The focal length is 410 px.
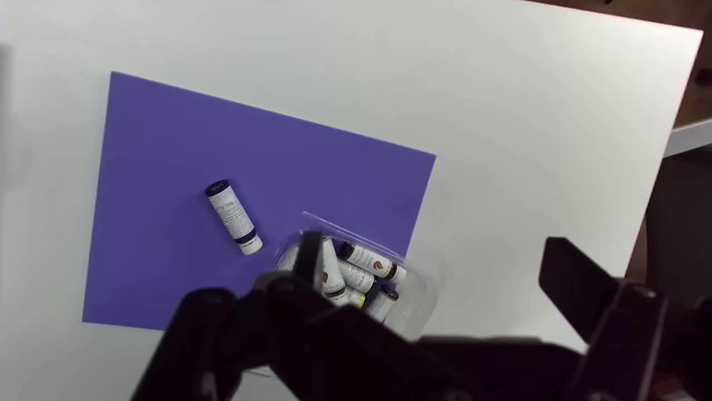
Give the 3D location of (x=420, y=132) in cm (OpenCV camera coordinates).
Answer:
(6.8, -7.5, 43.9)

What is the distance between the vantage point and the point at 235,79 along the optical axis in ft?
1.257

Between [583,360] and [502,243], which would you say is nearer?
[583,360]

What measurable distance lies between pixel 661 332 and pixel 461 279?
0.429m

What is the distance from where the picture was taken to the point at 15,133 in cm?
35.8

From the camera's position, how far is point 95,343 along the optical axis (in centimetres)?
43.5

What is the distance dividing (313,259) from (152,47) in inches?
12.71

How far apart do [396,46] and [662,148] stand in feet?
1.238

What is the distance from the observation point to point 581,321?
0.133 metres

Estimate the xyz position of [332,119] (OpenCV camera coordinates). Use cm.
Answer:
(-2.5, -8.4, 41.4)

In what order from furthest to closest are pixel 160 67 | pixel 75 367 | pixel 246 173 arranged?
pixel 75 367 → pixel 246 173 → pixel 160 67

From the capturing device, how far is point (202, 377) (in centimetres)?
8.2

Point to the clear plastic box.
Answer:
(420,302)

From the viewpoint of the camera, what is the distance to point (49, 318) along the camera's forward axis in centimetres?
41.6

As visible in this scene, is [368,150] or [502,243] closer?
[368,150]

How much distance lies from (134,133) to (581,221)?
1.718 feet

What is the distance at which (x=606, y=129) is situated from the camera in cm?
49.0

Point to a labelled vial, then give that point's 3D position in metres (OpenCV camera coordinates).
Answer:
[371, 262], at (0.015, 0.065, 0.447)

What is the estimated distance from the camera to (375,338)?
8.7 centimetres
